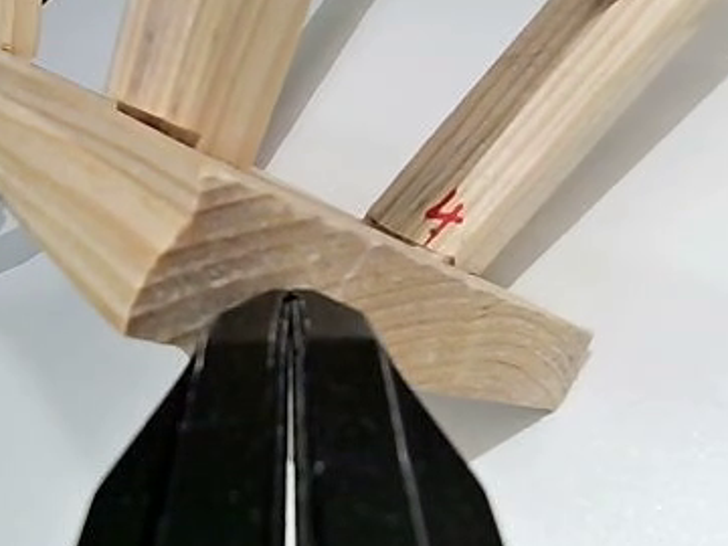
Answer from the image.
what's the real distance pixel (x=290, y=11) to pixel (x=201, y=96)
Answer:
0.023 meters.
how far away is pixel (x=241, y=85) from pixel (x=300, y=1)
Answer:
0.019 meters.
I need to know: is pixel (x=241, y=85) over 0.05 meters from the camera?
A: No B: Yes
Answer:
B: Yes
